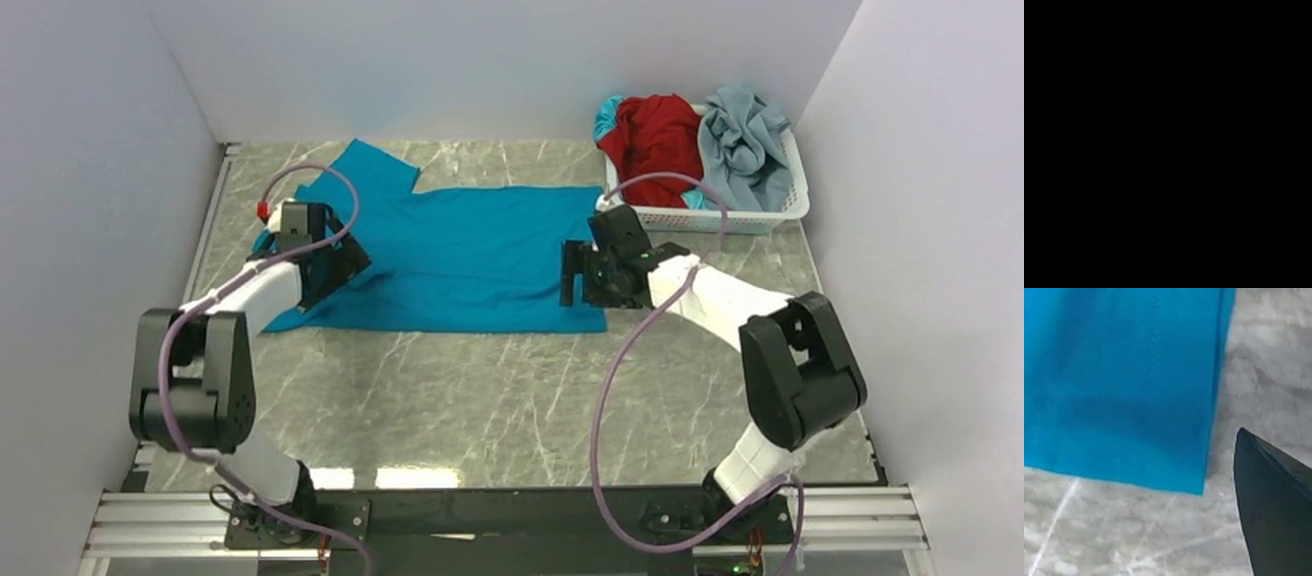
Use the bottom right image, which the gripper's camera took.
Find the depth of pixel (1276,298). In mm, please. It's roughly 169 millimeters from the lens.
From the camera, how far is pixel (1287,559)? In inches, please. 4.3 inches or so.
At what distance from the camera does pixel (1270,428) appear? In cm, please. Roughly 18.7 centimeters from the viewpoint.
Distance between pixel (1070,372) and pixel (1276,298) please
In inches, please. I'd say 2.9 inches.
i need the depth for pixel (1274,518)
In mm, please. About 117 millimeters from the camera.
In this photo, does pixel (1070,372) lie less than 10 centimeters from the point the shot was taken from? No.
